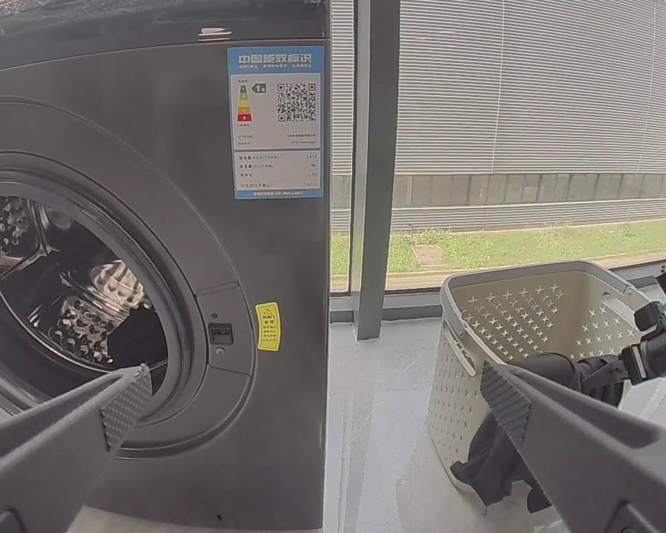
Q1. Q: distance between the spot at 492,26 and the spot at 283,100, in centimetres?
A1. 85.5 centimetres

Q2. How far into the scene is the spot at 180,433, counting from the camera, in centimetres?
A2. 39.7 centimetres

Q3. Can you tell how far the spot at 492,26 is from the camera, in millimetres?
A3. 745 millimetres

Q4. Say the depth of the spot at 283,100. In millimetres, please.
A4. 220 millimetres

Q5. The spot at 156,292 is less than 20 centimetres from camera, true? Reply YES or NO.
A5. NO

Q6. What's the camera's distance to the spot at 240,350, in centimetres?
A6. 33.3 centimetres

